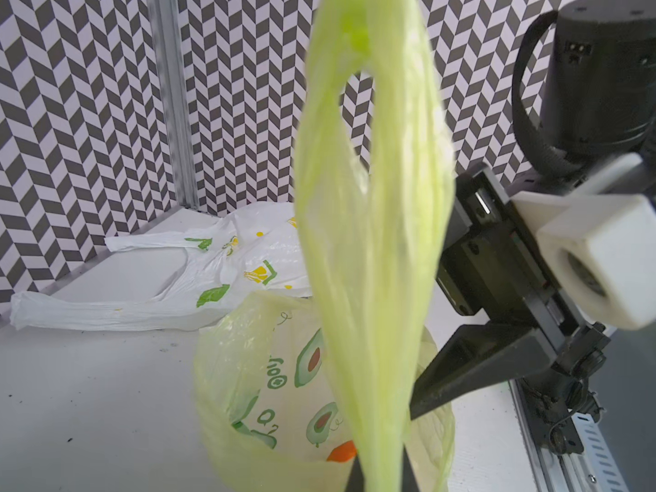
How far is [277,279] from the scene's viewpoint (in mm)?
523

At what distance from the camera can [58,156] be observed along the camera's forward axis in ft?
1.592

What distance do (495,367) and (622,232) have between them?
8.5cm

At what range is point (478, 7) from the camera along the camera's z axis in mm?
480

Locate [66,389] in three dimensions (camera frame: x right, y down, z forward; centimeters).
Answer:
(-29.7, 15.5, 38.0)

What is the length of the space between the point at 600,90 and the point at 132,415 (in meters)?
0.480

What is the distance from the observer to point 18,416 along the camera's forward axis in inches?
13.91

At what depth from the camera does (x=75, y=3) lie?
0.462 metres

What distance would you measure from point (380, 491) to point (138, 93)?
69.8 cm

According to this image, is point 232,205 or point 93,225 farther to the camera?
point 232,205

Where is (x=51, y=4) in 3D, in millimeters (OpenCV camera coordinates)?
(-342, -283, 437)

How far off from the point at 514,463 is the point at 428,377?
338mm

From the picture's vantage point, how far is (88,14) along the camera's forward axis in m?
0.482

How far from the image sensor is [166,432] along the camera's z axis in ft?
1.157

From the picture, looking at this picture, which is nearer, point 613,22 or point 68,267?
point 613,22

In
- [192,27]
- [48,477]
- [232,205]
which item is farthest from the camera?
[232,205]

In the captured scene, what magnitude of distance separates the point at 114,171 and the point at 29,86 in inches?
6.26

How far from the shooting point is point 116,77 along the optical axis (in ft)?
1.786

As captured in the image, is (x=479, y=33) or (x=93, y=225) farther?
(x=93, y=225)

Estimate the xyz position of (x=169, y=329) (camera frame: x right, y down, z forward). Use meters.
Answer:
(-0.225, 0.115, 0.465)

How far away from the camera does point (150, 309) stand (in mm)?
472

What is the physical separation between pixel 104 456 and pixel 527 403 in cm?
51.5

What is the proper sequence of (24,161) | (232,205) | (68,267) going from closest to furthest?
(24,161) < (68,267) < (232,205)
